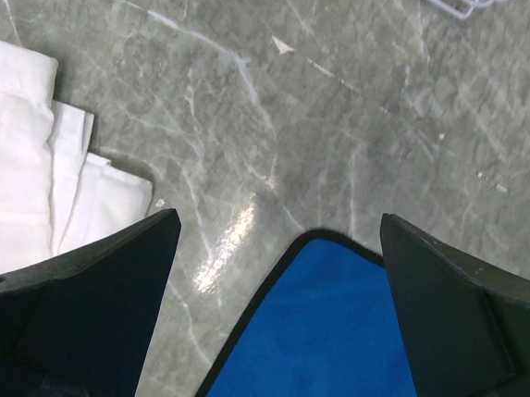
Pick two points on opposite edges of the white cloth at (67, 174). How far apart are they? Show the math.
Real size: about 11.3 cm
Opposite edges: (62, 236), (73, 107)
Apparent size = sqrt((73 - 62)^2 + (236 - 107)^2) = 129 px
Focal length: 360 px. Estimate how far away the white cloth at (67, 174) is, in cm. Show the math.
Depth = focal length * real size / apparent size = 360 * 11.3 / 129 = 31.5 cm
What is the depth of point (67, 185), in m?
0.31
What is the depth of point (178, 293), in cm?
32.2
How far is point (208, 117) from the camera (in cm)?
32.3
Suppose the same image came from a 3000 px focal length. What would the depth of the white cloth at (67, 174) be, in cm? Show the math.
Depth = focal length * real size / apparent size = 3000 * 11.3 / 129 = 262.8 cm
